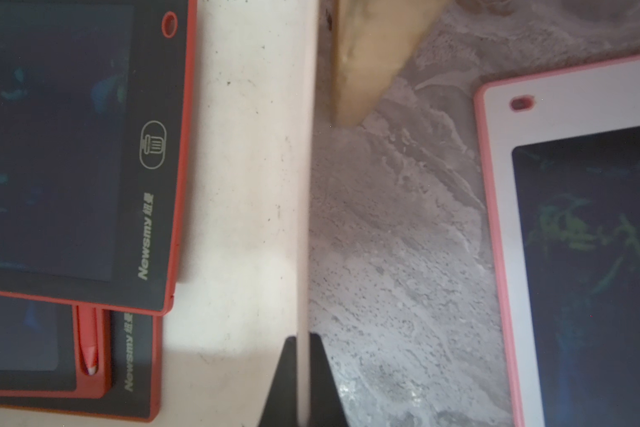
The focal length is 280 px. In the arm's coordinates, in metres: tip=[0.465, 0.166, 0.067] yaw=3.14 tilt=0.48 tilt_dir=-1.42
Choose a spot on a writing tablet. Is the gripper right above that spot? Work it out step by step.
Writing tablet: pixel (46, 69)
Going straight down, the gripper lands at: (308, 299)
Offset right in the picture: about -0.119 m
Offset up in the picture: about 0.102 m
Picture right, in the arm's axes = (cos(yaw), sin(yaw)) = (cos(3.14), sin(3.14)) = (-1.000, 0.002)
Picture up, in the arm's axes = (-sin(yaw), cos(yaw)) = (-0.002, -1.000)
Move = offset right * picture right + offset up * picture up = -0.119 * (-1.000, 0.002) + 0.102 * (-0.002, -1.000) = (0.119, -0.102) m
Goal = tip + move = (0.465, 0.166) + (0.119, -0.102) = (0.584, 0.064) m
Distance to move = sqrt(0.119^2 + (-0.102)^2) = 0.157 m
Lined up (within 0.02 m)? 0.157 >= 0.02, so no
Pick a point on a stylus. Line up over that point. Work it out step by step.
Stylus: pixel (88, 314)
Going straight down, the gripper lands at: (308, 299)
Offset right in the picture: about -0.103 m
Offset up in the picture: about -0.003 m
Picture right, in the arm's axes = (cos(yaw), sin(yaw)) = (cos(3.14), sin(3.14)) = (-1.000, 0.002)
Picture up, in the arm's axes = (-sin(yaw), cos(yaw)) = (-0.002, -1.000)
Move = offset right * picture right + offset up * picture up = -0.103 * (-1.000, 0.002) + (-0.003) * (-0.002, -1.000) = (0.103, 0.003) m
Goal = tip + move = (0.465, 0.166) + (0.103, 0.003) = (0.568, 0.169) m
Distance to move = sqrt(0.103^2 + 0.003^2) = 0.103 m
Lined up before moving (within 0.02 m)? 0.103 >= 0.02, so no
